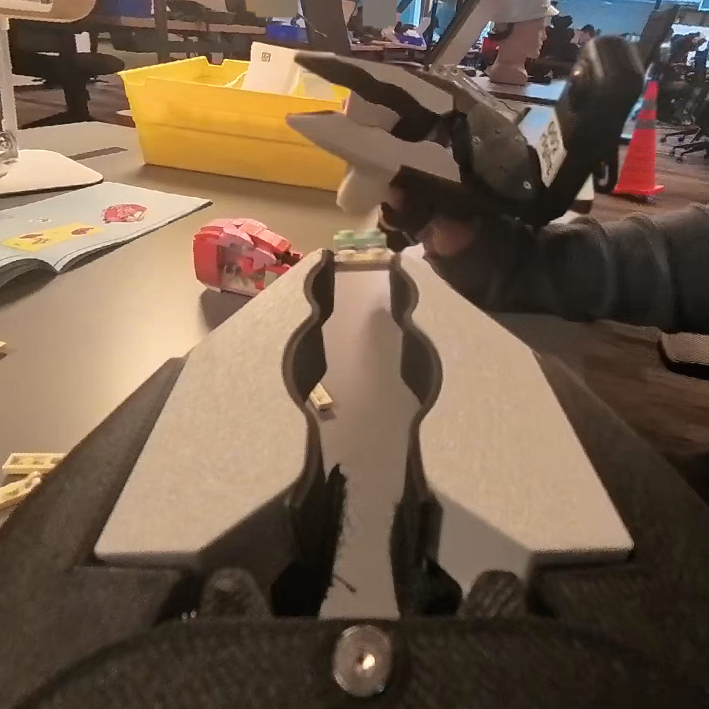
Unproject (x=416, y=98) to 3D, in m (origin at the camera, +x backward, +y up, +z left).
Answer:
(-0.299, 0.158, -0.037)

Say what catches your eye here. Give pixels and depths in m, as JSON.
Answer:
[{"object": "red model", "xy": [244, 255], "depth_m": 0.332}, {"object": "dark table", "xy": [100, 313], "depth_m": 0.318}]

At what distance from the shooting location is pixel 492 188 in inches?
11.57

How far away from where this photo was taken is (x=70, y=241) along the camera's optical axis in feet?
1.282

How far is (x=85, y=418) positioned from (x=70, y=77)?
294.6 centimetres

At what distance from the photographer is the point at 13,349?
27.8 cm

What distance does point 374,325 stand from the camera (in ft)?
1.100

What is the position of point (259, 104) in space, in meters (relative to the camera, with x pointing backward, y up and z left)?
(-0.535, 0.272, 0.103)

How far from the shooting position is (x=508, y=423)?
8.3 centimetres

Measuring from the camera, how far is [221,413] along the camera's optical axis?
0.278ft

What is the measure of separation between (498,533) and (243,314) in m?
0.065

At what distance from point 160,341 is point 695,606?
0.283m

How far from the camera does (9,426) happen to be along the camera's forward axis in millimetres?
232

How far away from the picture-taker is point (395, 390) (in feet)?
0.919
